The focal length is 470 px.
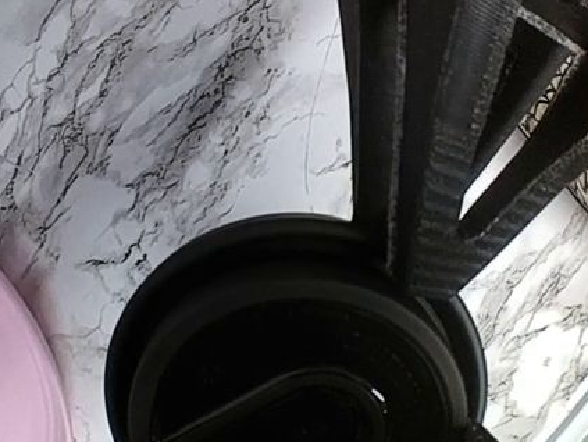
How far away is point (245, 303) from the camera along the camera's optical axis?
0.081 metres

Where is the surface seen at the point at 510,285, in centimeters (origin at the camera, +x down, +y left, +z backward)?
(3.4, -11.2, -22.3)

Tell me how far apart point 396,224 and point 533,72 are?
0.050m

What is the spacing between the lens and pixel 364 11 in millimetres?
82

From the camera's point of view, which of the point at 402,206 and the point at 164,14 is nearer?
the point at 402,206

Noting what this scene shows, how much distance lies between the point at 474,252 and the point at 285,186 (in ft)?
0.440

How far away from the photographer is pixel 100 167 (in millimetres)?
198

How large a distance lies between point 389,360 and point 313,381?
15 mm

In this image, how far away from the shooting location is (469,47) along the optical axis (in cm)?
5.7

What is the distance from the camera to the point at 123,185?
0.654ft

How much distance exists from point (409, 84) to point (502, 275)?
0.605ft

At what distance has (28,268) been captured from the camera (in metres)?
0.196

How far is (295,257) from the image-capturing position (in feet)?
0.295

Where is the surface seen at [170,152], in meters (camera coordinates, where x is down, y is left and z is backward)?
(-0.030, 0.055, -0.201)

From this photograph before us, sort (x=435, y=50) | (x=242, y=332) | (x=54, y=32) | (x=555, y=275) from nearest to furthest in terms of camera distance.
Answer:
(x=435, y=50)
(x=242, y=332)
(x=54, y=32)
(x=555, y=275)

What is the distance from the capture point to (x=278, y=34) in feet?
0.665

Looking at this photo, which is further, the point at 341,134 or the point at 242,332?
the point at 341,134

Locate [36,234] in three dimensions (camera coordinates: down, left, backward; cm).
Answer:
(0.7, 11.9, -19.6)

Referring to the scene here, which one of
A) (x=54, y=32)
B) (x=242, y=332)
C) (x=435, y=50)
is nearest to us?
(x=435, y=50)

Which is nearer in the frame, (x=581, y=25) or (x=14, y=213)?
(x=581, y=25)

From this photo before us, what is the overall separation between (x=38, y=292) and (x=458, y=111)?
0.203m

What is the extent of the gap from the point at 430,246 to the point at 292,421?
0.044 meters

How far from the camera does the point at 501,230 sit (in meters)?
0.079
